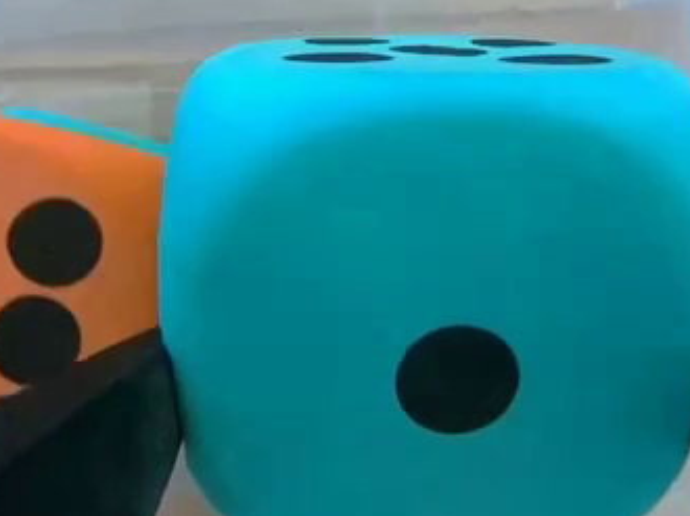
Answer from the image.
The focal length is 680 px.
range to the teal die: 0.090 meters
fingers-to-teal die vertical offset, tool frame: up: 0.020 meters
